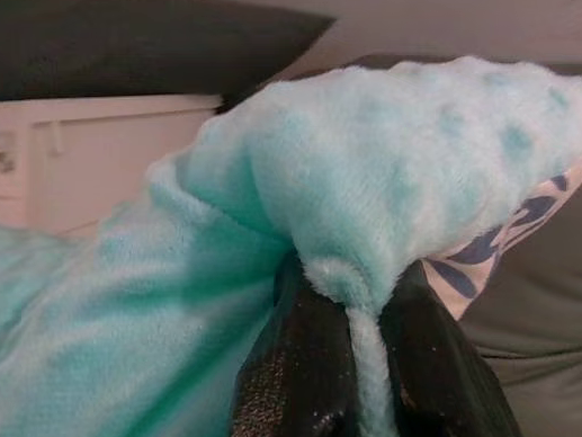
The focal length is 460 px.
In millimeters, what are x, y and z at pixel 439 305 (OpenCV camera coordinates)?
(23, 13, 68)

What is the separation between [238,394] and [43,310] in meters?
0.063

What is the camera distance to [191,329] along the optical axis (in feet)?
0.312

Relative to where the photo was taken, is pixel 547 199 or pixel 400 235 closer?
pixel 400 235

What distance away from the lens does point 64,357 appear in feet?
0.289

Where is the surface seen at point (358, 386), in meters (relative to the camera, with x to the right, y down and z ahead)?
(0.010, 0.024, 0.063)

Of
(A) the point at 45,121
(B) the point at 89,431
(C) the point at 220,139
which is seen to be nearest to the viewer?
(B) the point at 89,431

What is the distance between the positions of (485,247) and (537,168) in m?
0.023

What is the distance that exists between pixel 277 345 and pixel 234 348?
3.4 centimetres

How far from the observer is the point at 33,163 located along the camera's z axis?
563 mm

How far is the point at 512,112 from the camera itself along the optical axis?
0.375 ft

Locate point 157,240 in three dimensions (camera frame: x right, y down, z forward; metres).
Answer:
(-0.030, 0.005, 0.104)

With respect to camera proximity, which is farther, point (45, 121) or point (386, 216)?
point (45, 121)

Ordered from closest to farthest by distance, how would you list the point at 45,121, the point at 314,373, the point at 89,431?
the point at 314,373, the point at 89,431, the point at 45,121

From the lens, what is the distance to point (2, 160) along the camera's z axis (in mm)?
532

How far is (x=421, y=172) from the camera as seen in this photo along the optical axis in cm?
8.0

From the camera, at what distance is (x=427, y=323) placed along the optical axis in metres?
0.066

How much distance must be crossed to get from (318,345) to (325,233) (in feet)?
0.059

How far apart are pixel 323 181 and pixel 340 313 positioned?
22 mm

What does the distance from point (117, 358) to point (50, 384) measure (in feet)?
0.040

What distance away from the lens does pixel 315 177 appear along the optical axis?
0.077m

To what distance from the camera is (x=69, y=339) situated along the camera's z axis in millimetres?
91

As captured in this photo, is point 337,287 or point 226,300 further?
point 226,300
